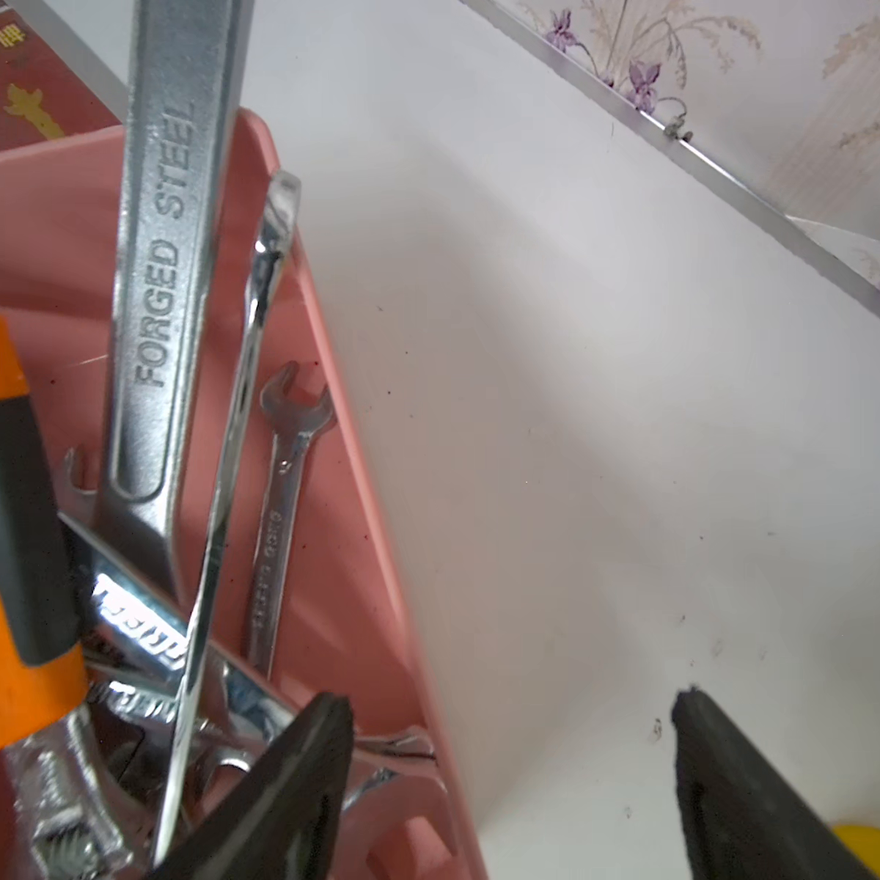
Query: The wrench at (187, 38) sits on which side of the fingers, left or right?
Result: My answer: left.
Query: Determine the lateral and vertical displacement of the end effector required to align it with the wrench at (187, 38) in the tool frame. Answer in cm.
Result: It's 7.7 cm left and 11.5 cm up in the gripper's frame.
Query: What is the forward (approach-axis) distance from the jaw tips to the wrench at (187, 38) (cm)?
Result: 8.4 cm ahead.
